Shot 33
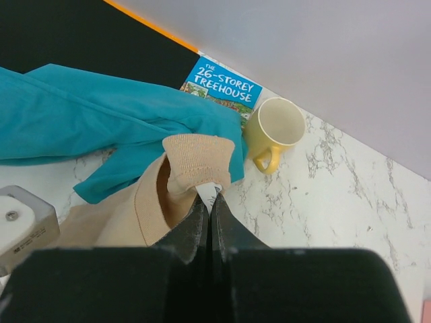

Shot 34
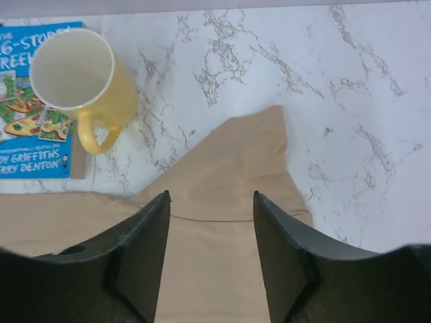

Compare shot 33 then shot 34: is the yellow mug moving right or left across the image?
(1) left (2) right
1
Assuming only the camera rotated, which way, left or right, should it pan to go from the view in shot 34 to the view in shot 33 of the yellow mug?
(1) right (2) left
2
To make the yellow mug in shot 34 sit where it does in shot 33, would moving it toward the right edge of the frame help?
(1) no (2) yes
2
